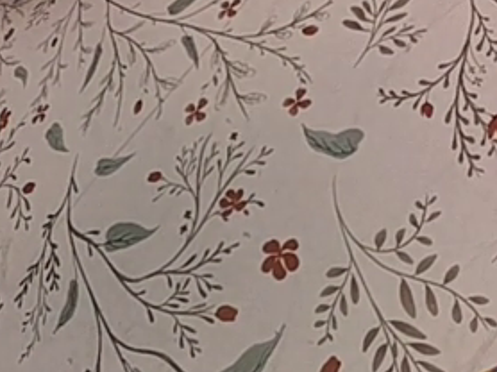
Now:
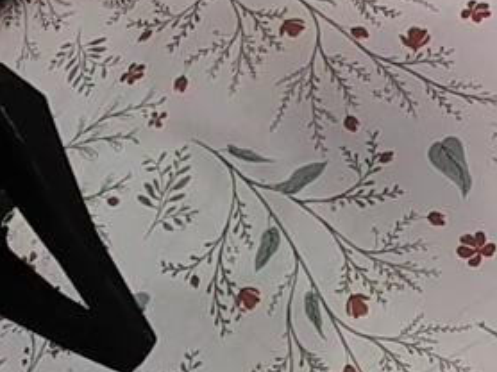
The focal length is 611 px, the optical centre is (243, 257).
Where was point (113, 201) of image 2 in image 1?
[310, 30]
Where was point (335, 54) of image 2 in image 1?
out of view
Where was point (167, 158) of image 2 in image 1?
out of view
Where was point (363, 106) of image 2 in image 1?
out of view
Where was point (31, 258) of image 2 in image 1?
[200, 105]
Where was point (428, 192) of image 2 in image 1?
out of view
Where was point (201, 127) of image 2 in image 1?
out of view
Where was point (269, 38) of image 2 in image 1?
out of view
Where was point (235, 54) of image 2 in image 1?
out of view
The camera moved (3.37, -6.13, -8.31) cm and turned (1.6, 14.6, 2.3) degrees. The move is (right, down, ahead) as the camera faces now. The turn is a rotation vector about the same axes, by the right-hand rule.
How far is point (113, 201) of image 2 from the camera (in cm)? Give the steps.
In image 1: (310, 30)
Lens distortion: too large to triangulate
Estimated depth: about 34.2 cm
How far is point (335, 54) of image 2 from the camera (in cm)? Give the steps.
In image 1: out of view, so can't triangulate
Estimated depth: about 32.7 cm
